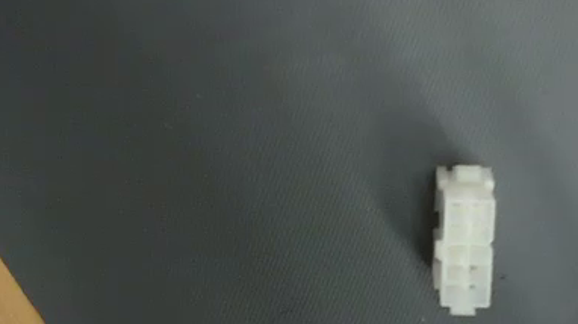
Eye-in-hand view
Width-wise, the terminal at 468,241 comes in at 0.012 metres.
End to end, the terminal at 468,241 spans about 0.029 metres.
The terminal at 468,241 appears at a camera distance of 0.175 metres.
